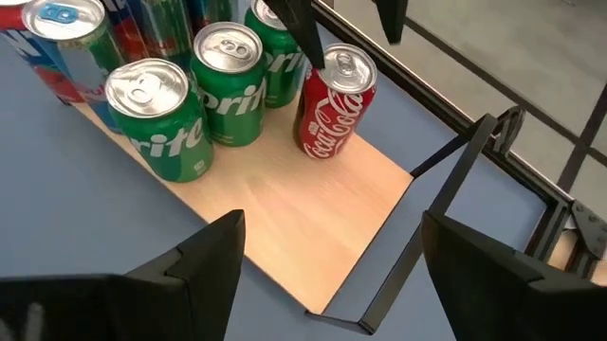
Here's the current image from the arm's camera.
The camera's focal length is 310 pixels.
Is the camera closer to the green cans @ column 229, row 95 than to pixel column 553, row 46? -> Yes.
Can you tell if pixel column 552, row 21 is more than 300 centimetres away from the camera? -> No.
